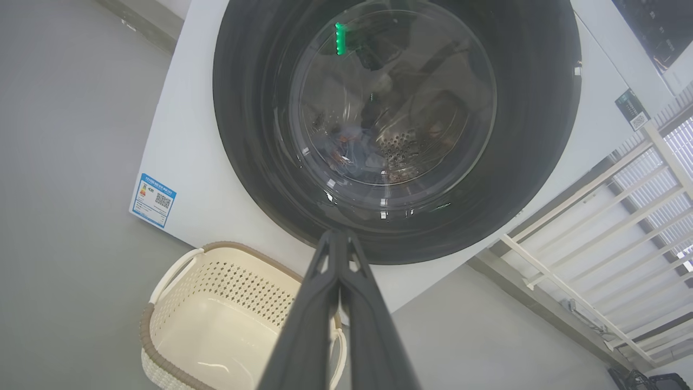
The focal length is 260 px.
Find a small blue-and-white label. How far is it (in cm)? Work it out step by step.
Location: (155, 196)
Edge pixels: (136, 194), (170, 207)
Size in the image = sqrt((170 - 136)^2 + (207 - 194)^2) = 36 px
Real size ≈ 7.1 cm
Depth = focal length * real size / size in the image = 260 * 7.1 / 36 = 51.3 cm
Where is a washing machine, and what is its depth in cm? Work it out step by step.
Location: (396, 119)
Edge pixels: (143, 155), (607, 155)
Size in the image = 607 - 143 = 464 px
Real size ≈ 73.3 cm
Depth = focal length * real size / size in the image = 260 * 73.3 / 464 = 41.1 cm
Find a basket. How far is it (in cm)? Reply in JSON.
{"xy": [220, 302], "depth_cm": 50.4}
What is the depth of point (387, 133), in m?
0.401
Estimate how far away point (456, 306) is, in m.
1.002
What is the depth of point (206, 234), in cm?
52.0
